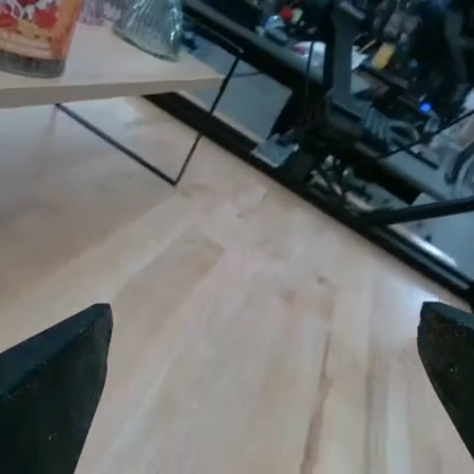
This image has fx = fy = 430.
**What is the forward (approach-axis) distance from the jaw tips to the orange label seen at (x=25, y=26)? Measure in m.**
0.149 m forward.

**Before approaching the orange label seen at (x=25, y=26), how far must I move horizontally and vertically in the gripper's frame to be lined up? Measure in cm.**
Shift 11.3 cm left and 8.5 cm up.

